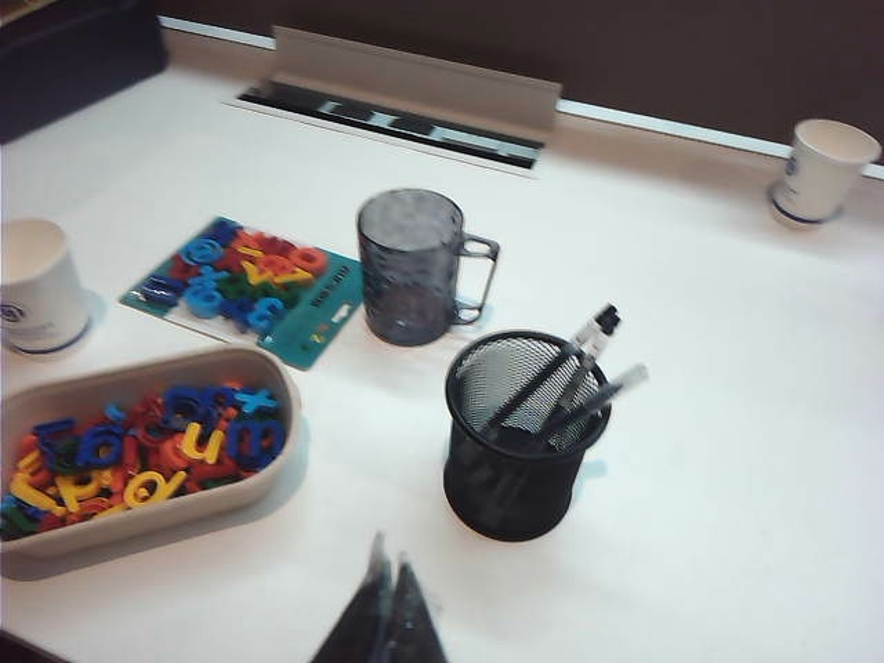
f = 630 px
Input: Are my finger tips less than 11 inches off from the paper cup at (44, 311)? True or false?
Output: False.
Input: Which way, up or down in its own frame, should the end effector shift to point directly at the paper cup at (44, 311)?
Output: Down.
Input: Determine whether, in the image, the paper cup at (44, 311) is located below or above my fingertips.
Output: Above.
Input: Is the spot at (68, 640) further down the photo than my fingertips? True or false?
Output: True.
